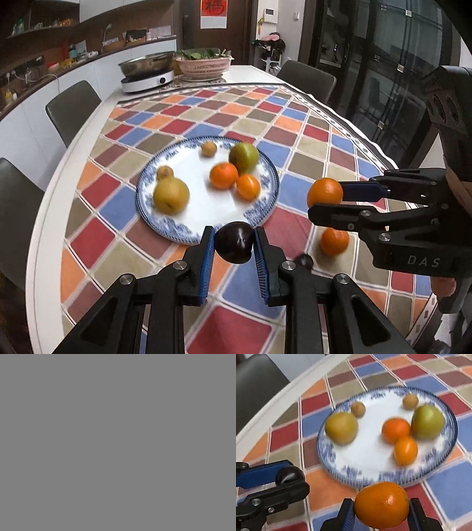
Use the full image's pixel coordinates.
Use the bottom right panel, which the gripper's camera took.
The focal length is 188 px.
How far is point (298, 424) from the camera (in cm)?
35.4
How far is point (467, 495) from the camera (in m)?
0.206
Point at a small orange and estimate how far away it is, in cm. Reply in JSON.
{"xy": [382, 509], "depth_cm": 10.8}
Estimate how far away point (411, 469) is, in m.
0.232
